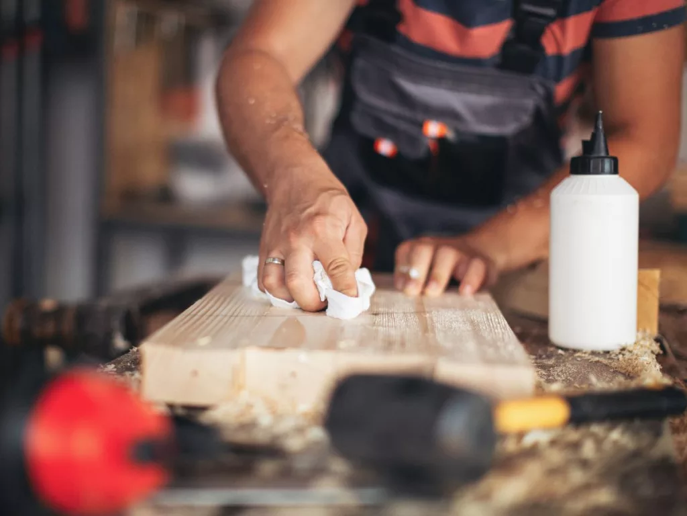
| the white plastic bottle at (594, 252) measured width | 80 mm |
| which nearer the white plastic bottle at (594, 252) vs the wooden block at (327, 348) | the wooden block |
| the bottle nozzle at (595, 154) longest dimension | 58 mm |
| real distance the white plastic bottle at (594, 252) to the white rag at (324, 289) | 250 mm |
